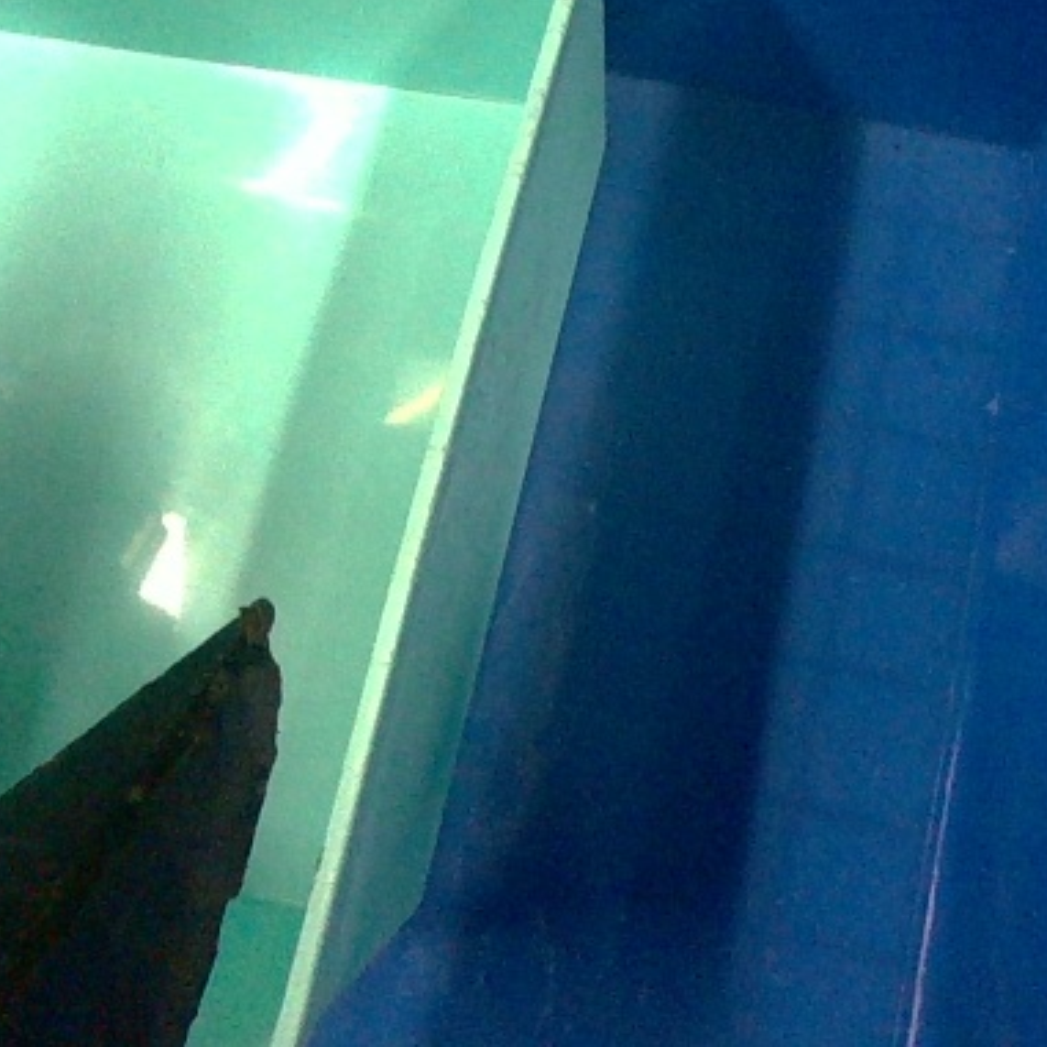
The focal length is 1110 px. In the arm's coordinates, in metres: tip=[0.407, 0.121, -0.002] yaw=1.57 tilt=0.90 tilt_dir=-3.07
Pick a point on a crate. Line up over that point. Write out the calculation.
Crate: pixel (974, 419)
Spot straight below the gripper: (733, 770)
Error right in the picture ≈ 0.061 m
Error up in the picture ≈ 0.083 m
Picture right, in the arm's axes = (cos(yaw), sin(yaw)) = (cos(1.57), sin(1.57)) = (0.001, 1.000)
Picture up, in the arm's axes = (-sin(yaw), cos(yaw)) = (-1.000, 0.001)
Move = error right × picture right + error up × picture up = 0.061 × (0.001, 1.000) + 0.083 × (-1.000, 0.001) = (-0.083, 0.061) m
Goal = tip + move = (0.407, 0.121) + (-0.083, 0.061) = (0.324, 0.182) m
Length of the move = √((-0.083)² + 0.061²) = 0.103 m
Lined up before the move (within 0.02 m)? 0.103 ≥ 0.02, so no
